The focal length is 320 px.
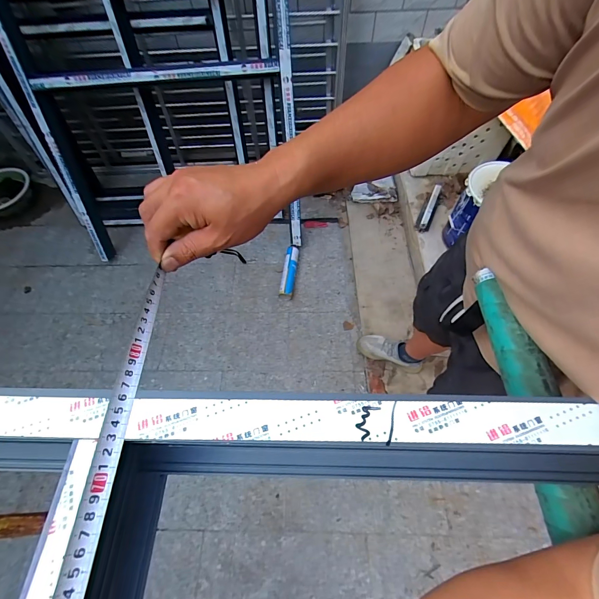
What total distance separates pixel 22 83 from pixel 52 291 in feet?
3.17

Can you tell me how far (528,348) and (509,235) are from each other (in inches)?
5.20

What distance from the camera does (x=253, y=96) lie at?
1.87 metres

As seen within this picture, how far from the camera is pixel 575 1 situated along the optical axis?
8.34 inches

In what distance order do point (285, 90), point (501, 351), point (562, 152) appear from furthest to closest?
point (285, 90)
point (501, 351)
point (562, 152)

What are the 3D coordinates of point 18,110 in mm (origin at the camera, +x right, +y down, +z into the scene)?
(-1422, -954, 1609)

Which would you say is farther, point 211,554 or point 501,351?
point 211,554

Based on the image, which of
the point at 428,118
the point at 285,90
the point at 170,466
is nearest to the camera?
the point at 170,466

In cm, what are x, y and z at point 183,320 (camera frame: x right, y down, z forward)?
(-57.4, 10.2, 158.2)

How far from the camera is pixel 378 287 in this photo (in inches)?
62.83

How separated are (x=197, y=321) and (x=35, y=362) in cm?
78.9

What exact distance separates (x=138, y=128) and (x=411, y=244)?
1.87 m

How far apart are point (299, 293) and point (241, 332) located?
13.69 inches

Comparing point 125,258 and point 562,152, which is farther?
point 125,258

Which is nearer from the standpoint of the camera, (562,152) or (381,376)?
(562,152)

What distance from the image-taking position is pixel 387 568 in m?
1.10

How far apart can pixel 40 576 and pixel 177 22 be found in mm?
1981

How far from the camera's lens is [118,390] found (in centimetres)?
25.9

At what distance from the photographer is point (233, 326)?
1546mm

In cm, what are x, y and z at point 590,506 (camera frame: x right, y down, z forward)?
(26.4, 18.8, 28.9)

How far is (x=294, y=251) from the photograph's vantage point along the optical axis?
5.528 ft

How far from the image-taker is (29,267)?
180.6 centimetres

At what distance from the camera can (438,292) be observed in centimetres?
75.9
